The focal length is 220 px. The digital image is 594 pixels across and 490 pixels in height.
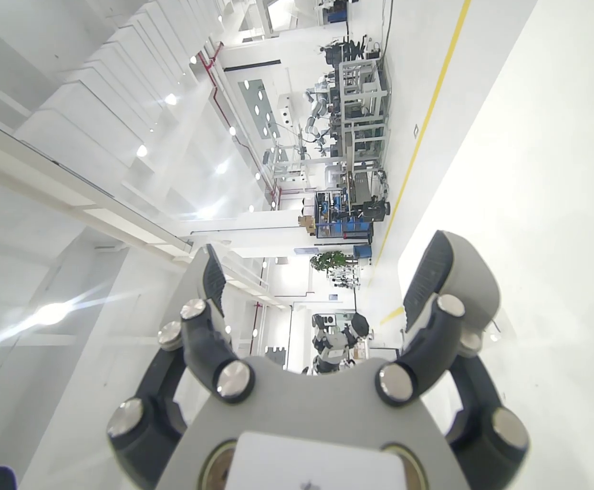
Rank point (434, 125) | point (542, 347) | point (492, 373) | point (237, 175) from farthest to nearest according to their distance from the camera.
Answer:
point (237, 175) > point (434, 125) > point (492, 373) > point (542, 347)

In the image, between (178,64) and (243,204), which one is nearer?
(178,64)

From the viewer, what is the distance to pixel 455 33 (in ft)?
4.559

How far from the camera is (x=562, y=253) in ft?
0.626

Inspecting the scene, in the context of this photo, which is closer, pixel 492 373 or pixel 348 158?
pixel 492 373

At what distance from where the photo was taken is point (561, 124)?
17.9 cm

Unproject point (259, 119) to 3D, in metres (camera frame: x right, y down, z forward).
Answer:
(-1.166, -4.053, 6.651)

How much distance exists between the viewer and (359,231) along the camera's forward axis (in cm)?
530.6

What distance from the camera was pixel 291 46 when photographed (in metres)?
5.206

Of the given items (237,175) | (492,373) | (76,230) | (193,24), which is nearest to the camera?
(492,373)

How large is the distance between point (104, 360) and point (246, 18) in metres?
8.536

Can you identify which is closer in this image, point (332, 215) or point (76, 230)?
point (76, 230)

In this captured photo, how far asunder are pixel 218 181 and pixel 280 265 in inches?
136.04

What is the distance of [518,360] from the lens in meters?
0.258

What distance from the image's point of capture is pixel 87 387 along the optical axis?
4045 mm

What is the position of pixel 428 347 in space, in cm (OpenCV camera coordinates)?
(4.0, 3.1, 6.3)

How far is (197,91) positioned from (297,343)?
299.25 inches

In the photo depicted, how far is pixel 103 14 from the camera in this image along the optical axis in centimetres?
324.8

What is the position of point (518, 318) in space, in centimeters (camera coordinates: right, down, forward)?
(28.4, 9.4, 25.3)

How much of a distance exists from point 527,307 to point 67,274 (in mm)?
5840

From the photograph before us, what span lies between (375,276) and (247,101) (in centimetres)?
642.5

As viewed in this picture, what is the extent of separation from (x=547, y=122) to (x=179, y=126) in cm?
596.5

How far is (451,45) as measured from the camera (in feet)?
4.784
